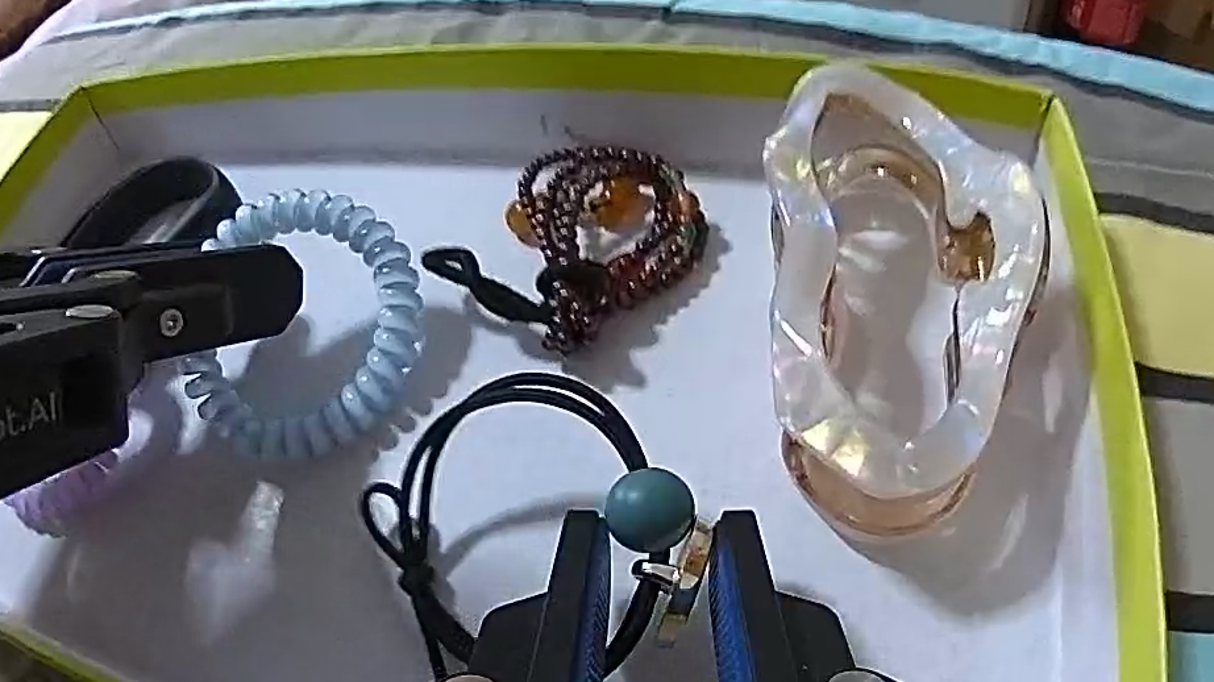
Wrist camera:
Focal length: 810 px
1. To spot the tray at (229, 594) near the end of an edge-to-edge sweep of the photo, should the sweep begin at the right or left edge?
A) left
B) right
B
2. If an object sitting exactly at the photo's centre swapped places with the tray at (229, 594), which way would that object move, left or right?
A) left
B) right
A
